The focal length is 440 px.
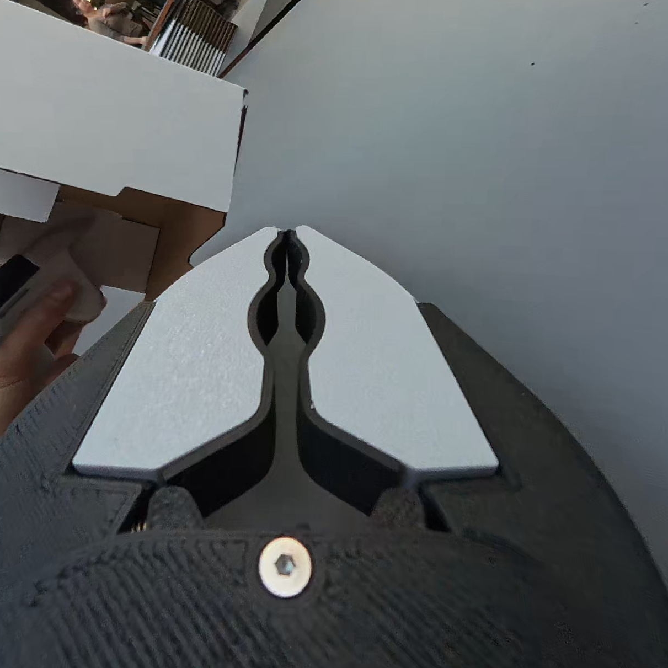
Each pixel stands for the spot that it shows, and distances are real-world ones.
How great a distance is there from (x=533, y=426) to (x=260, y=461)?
4.4 cm

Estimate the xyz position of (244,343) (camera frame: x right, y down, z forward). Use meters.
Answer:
(-0.018, 0.001, 0.085)

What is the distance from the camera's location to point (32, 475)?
0.063 meters

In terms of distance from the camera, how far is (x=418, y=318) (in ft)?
0.312

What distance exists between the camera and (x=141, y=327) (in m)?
0.086

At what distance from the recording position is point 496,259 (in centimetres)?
14.2

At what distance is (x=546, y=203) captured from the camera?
13.4 cm

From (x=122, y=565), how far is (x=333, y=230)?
0.181 metres

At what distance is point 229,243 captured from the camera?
31.1 cm

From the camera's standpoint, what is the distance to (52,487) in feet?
0.204

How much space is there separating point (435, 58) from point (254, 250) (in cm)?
15.5

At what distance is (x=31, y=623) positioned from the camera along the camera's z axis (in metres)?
0.048

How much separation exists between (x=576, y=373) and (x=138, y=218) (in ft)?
0.924

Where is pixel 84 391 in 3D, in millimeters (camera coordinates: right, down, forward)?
(-43, 9, 74)

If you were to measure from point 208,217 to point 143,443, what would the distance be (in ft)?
0.443

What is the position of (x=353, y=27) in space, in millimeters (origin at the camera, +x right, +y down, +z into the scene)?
(13, -209, 273)

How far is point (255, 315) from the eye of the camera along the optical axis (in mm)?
93
